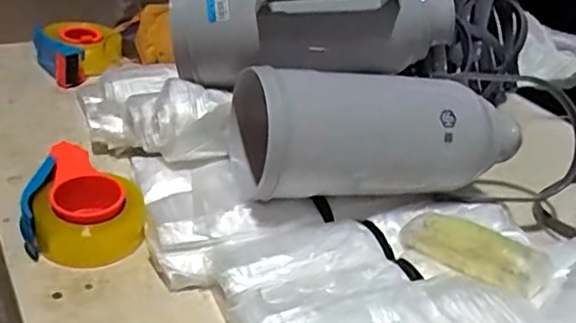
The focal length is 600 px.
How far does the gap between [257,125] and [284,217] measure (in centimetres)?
14.2

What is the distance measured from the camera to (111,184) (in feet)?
2.239

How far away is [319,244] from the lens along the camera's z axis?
0.666m

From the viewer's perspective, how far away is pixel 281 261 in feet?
2.077

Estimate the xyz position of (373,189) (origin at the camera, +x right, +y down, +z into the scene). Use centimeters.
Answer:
(10.4, 3.4, 73.0)

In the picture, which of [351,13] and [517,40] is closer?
[351,13]

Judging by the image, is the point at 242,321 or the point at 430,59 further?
the point at 430,59

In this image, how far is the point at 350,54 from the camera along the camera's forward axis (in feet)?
2.511

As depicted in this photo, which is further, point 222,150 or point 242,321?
point 222,150

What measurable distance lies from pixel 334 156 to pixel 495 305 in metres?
0.222

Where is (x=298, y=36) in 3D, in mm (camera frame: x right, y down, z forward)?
(13, -159, 756)

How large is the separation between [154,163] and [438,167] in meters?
0.357

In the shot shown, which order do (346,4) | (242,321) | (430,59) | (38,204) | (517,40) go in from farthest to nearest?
1. (517,40)
2. (430,59)
3. (346,4)
4. (38,204)
5. (242,321)

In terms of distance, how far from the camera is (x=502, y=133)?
758 millimetres

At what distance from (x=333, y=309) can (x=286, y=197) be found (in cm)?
16.7

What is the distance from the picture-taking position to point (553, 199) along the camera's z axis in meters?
0.898

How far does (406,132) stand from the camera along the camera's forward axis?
0.675 metres

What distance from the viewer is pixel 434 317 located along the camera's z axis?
1.818 ft

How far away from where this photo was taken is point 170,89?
746 millimetres

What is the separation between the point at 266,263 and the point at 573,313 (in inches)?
11.92

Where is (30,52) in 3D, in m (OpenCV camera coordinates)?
(-0.479, -0.203, 1.109)

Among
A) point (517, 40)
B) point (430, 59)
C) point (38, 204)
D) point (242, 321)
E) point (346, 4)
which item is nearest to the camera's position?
point (242, 321)

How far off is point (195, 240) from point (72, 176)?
0.555 ft
